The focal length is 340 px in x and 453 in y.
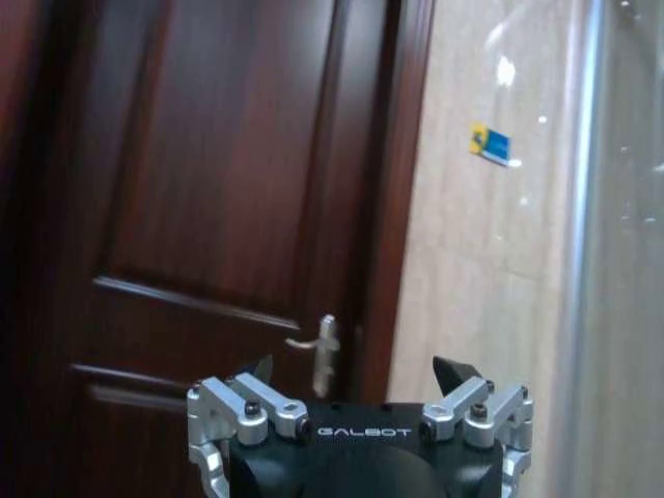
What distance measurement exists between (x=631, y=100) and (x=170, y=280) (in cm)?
138.3

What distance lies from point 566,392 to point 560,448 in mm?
106

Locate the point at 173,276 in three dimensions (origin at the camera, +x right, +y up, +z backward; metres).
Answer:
(-0.355, -0.037, -0.734)

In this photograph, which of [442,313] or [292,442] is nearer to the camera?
[292,442]

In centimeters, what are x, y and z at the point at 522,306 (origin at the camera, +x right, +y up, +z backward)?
(48.8, -10.3, -87.9)

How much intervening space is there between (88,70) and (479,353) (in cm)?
100.8

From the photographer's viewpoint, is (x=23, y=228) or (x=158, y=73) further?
(x=158, y=73)

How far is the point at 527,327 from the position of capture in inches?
34.59

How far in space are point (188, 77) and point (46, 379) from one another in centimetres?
55.0

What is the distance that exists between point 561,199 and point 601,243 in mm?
137

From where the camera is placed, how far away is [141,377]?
0.70m

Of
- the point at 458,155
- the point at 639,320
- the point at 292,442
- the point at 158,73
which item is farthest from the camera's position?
the point at 639,320

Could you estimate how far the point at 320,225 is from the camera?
83.9cm

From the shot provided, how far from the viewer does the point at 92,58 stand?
0.71 meters

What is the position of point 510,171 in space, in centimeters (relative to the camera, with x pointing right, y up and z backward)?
(46.7, 16.5, -89.6)

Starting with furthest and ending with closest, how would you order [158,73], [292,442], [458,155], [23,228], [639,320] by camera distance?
[639,320]
[458,155]
[158,73]
[23,228]
[292,442]

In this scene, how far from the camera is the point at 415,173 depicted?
815 mm

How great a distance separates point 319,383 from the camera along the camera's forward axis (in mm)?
807

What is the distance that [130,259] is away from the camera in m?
0.71

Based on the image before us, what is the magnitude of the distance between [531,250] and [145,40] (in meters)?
1.02

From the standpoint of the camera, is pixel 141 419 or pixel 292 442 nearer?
pixel 292 442

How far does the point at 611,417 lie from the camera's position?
918 millimetres

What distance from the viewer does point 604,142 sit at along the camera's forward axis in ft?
3.13
